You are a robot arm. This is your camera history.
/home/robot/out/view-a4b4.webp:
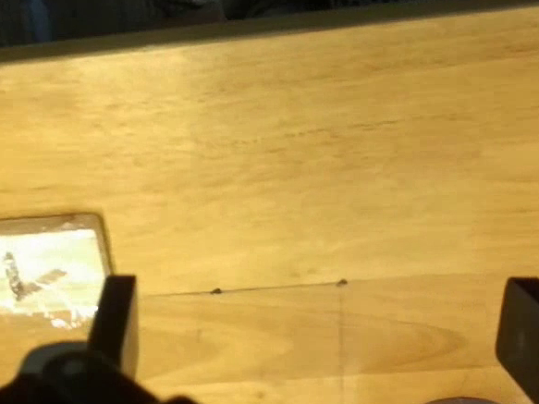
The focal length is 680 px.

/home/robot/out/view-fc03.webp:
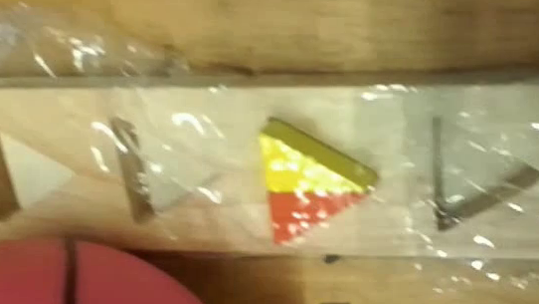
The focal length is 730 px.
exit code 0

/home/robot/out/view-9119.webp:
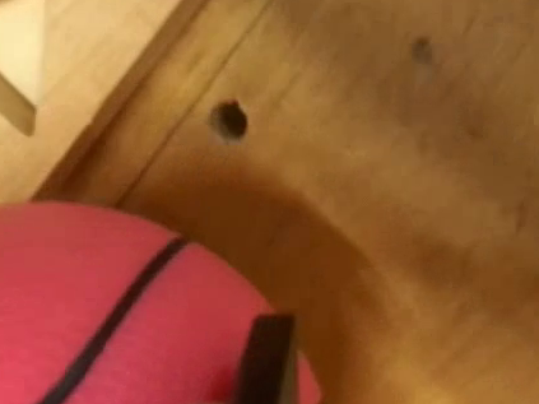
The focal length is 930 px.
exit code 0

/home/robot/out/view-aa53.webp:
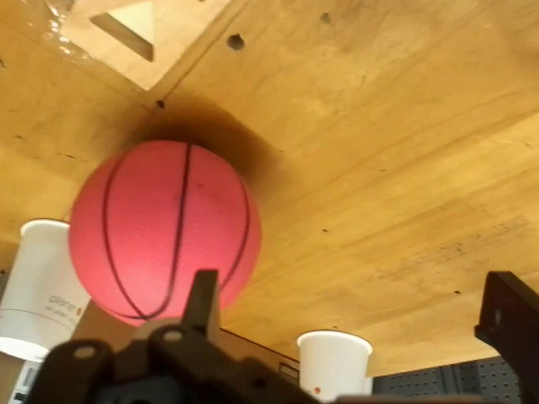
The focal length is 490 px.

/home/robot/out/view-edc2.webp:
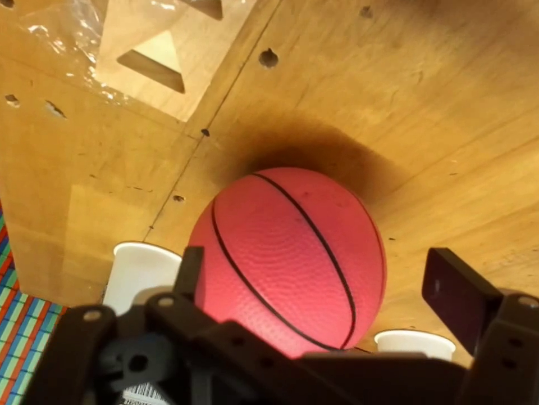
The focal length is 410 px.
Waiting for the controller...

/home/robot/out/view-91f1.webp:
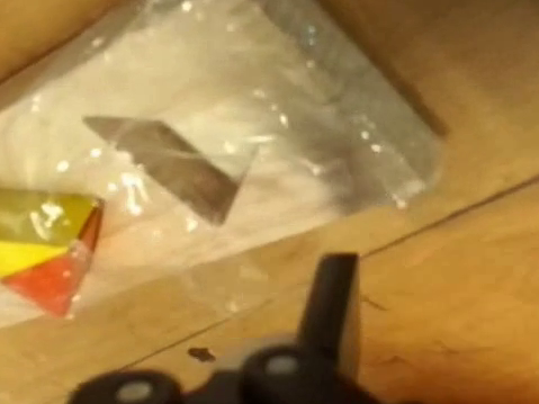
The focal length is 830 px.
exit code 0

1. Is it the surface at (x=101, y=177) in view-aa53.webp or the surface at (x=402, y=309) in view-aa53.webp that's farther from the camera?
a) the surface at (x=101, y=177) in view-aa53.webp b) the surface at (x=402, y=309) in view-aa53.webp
b
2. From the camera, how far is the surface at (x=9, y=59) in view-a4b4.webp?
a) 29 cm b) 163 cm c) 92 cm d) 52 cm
a
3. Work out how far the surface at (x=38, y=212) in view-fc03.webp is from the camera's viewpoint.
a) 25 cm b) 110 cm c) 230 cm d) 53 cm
a
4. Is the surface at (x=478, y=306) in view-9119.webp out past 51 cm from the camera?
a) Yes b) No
b
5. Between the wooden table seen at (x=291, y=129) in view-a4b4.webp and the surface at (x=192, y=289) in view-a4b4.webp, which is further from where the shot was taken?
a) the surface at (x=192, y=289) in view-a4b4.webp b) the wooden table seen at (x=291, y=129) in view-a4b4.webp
a
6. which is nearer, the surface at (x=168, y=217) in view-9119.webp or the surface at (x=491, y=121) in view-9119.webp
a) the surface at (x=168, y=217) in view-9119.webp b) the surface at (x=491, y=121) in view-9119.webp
b
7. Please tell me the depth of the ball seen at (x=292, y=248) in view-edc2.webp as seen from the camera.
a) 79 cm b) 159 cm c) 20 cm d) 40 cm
c
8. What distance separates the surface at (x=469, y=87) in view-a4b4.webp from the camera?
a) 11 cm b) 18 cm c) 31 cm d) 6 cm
c
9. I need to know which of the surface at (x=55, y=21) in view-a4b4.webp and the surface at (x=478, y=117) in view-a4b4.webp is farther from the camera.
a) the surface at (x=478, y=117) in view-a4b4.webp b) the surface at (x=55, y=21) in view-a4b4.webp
b
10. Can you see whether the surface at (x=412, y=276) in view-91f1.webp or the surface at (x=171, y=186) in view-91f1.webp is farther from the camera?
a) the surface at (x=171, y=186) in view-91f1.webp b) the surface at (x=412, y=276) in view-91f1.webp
b
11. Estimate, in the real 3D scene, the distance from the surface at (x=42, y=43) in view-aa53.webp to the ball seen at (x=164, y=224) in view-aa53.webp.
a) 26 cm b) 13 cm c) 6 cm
b
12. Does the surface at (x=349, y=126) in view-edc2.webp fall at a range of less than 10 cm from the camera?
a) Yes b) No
b
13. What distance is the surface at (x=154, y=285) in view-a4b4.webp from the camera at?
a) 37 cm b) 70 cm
a
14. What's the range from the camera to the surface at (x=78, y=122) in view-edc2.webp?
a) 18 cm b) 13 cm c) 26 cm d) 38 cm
c
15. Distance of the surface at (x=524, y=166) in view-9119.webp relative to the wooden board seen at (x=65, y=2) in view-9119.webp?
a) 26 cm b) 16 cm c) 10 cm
c
